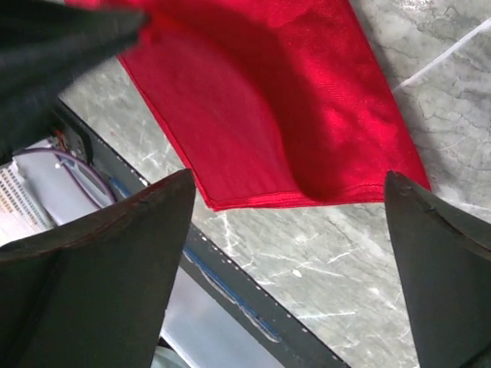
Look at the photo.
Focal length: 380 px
Q: does the gripper need to shift right to line up with the cloth at x=253, y=67
A. Yes B. No
A: B
Q: how far forward along the tool axis is the cloth at x=253, y=67 relative to the finger tips
A. 97 mm B. 196 mm
A: A
